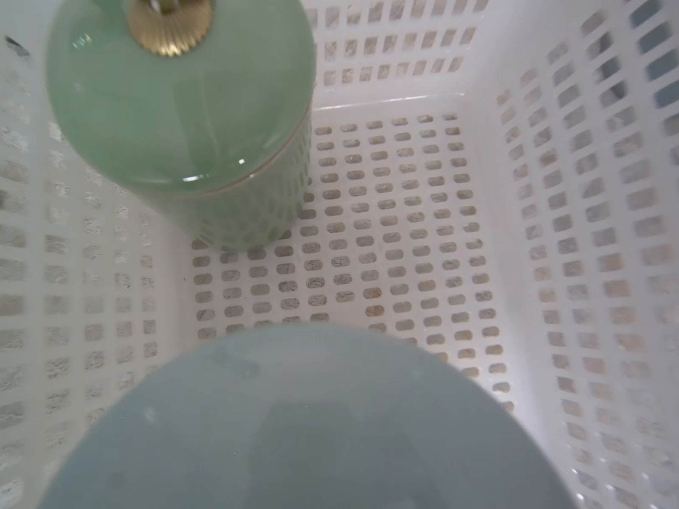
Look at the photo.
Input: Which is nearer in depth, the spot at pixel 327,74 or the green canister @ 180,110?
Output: The green canister @ 180,110
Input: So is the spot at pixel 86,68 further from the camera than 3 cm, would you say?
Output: Yes
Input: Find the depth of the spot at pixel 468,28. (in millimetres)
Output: About 158 mm
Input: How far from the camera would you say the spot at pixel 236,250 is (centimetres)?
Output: About 14.5 cm
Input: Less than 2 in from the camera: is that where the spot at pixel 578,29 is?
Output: No
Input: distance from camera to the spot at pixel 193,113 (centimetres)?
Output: About 7.0 cm
